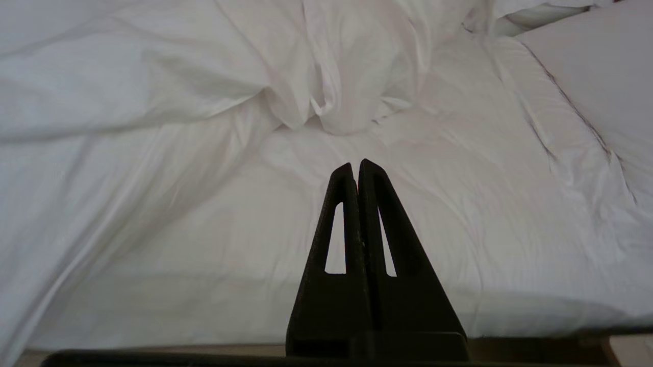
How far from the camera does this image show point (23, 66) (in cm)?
26.9

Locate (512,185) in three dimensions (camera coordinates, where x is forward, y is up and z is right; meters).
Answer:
(0.709, 0.001, 0.398)

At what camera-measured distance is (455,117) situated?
0.79 meters

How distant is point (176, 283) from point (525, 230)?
61.5 centimetres

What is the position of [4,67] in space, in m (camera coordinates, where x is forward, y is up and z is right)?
(0.264, 0.096, -0.261)

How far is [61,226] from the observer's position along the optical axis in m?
0.27

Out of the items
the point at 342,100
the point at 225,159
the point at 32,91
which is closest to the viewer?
the point at 32,91

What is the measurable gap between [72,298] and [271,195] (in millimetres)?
267

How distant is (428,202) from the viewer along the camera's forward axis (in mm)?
571

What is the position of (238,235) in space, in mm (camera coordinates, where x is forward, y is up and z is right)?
(419, -63, -114)

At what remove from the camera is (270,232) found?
0.44 m

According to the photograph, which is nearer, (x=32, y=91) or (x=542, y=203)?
(x=32, y=91)

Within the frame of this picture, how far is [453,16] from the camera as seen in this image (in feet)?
3.12

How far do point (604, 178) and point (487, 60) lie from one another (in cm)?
52.4

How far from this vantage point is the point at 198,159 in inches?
14.40

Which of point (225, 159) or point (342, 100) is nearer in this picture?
point (225, 159)

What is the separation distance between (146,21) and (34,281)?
10.08 inches

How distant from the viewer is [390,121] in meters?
0.68

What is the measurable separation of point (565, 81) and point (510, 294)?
69.3cm

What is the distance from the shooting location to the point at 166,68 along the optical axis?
32.0 cm

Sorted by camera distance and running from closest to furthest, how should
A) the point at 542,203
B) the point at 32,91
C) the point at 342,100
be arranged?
1. the point at 32,91
2. the point at 342,100
3. the point at 542,203

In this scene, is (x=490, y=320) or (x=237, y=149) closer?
(x=237, y=149)

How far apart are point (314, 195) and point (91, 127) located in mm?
283
